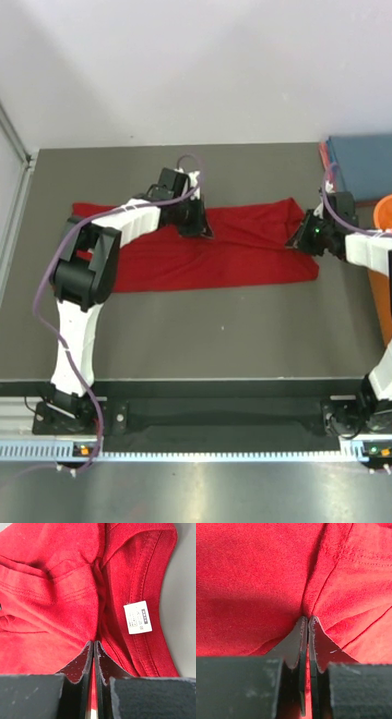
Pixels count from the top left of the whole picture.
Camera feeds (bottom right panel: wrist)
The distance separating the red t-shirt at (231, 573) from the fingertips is 66 mm.
